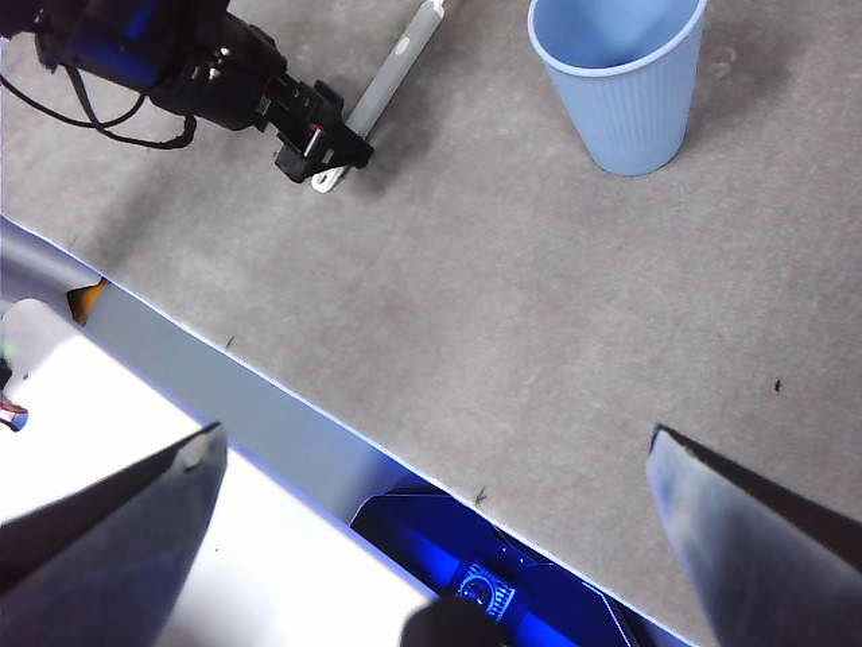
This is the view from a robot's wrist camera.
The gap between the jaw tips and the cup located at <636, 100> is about 22.5 centimeters.
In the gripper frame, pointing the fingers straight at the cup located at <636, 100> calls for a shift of 9.3 centimeters right and 6.6 centimeters up.
